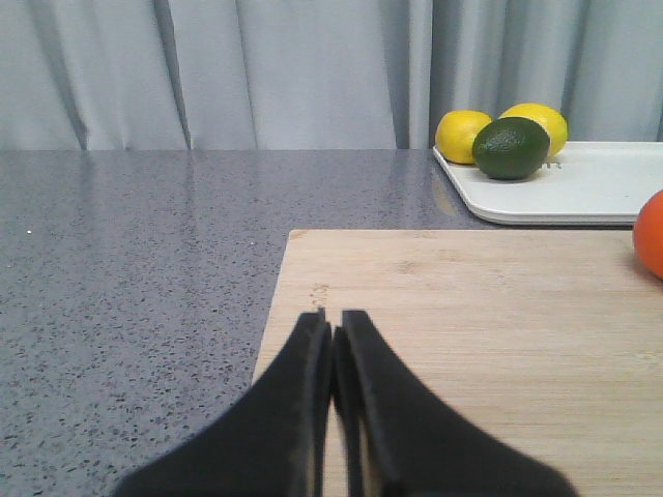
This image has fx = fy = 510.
Which is nearer to us in this shot, the surface at (503, 292) or the surface at (385, 215)? Answer in JSON.
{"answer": "surface at (503, 292)"}
